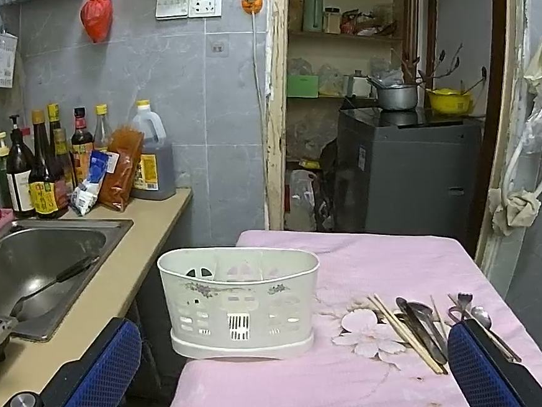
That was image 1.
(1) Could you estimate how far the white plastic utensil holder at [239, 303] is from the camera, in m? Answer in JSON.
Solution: {"estimate_m": 0.416}
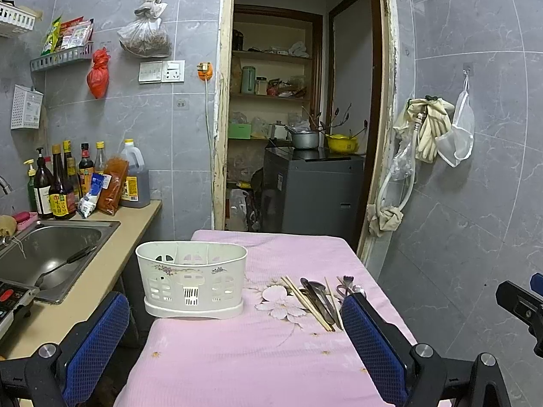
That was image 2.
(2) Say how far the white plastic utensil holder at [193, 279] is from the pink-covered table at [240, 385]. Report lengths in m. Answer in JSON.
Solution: {"estimate_m": 0.183}
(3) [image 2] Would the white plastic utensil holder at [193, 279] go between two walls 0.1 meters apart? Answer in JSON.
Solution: {"estimate": false}
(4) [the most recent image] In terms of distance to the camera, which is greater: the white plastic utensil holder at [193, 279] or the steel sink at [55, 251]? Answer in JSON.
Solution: {"estimate": "steel sink"}
